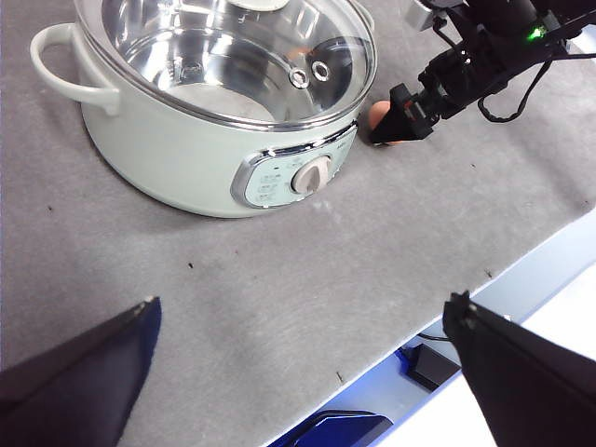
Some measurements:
Starting a slow downward pan at the top of the picture, which would a viewer see before the other: the knob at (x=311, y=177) or the lid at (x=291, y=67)? The lid
Suppose the gripper picks items starting from the bottom of the frame and working up. Which of the lid or the knob does it pick first? The knob
